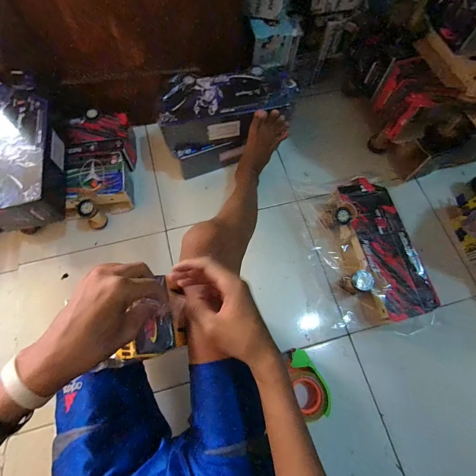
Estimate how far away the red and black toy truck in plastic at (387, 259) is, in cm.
74.1
